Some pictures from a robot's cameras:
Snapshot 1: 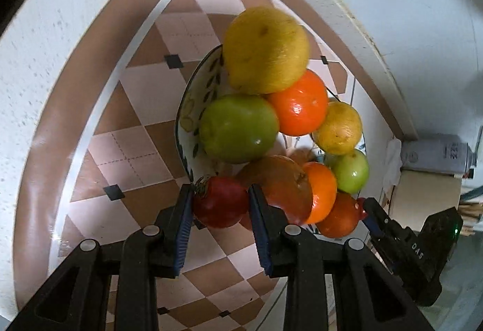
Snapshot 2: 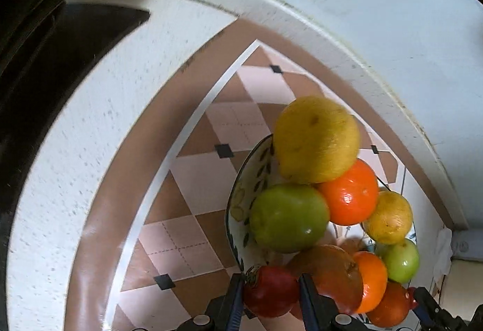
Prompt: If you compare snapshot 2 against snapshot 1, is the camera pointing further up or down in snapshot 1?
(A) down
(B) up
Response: A

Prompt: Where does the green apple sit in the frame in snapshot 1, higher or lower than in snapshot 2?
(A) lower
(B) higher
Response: B

